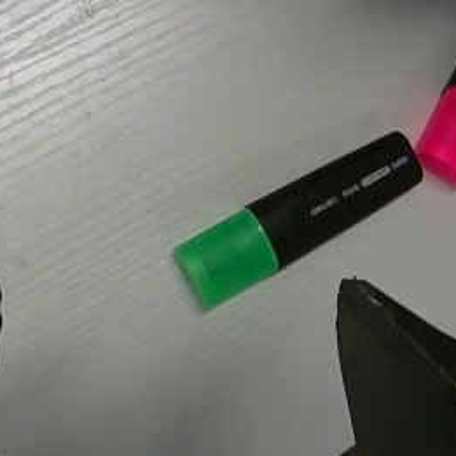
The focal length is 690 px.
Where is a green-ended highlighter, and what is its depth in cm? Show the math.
Location: (234, 254)
Opposite edges: (283, 187), (317, 246)
Apparent span = √((317 - 283)² + (246 - 187)²) = 68 px
True span ≈ 2.7 cm
Distance from the camera = focal length · true span / apparent span = 690 · 2.7 / 68 = 27.4 cm
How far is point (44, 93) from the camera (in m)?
0.256
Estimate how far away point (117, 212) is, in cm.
26.1
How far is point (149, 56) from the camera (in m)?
0.265
